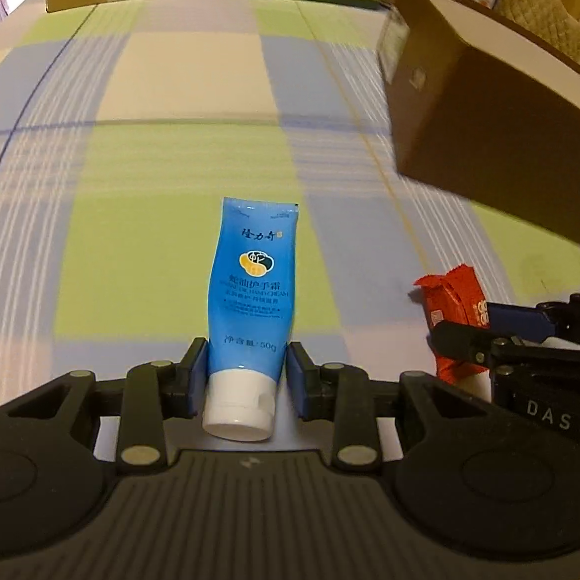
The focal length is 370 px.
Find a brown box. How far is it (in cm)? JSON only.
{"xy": [496, 119], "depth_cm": 19.8}
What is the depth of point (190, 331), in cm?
17.8
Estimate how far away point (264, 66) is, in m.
0.327
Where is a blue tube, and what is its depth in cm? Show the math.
Pixel: (253, 276)
Opposite edges: (208, 317), (291, 323)
Size in pixels = √((291 − 208)² + (323 − 317)²) = 83 px
True size ≈ 3.7 cm
Depth = focal length × true size ÷ size in pixels = 370 × 3.7 ÷ 83 = 16.5 cm
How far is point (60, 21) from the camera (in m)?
0.356
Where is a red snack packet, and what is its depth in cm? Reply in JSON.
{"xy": [452, 296], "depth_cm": 17.6}
